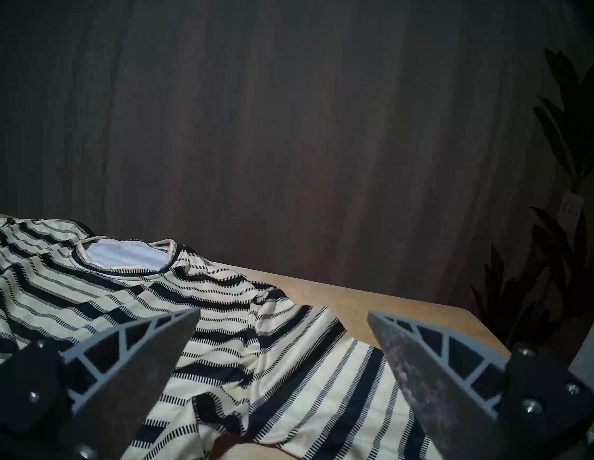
### What is the true 3D distance from the spot at pixel (361, 108) to the spot at pixel (170, 215)? Report lengths in cm. Tell me briefly.
It comes to 81.3 cm.

### What is the true 3D distance from the spot at pixel (399, 1) to the spot at pixel (160, 242)? Report lengths in cm. Tell me briefly.
It comes to 108.3 cm.

### What is the true 3D distance from the spot at pixel (279, 254) to the spot at pixel (153, 348)? Report lengths in cm. Tell me briefly.
It comes to 96.7 cm.

